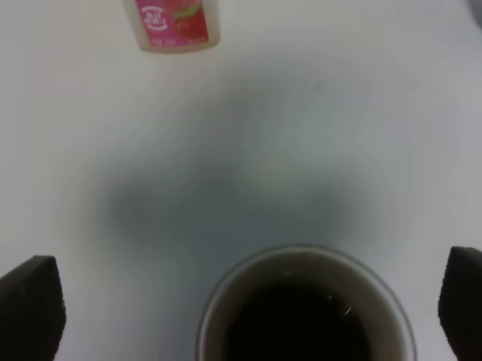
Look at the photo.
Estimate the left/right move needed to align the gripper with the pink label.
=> Estimate: 44 mm to the left.
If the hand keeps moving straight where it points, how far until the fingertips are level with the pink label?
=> Approx. 222 mm.
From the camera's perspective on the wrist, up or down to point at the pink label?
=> Up, toward the pink label.
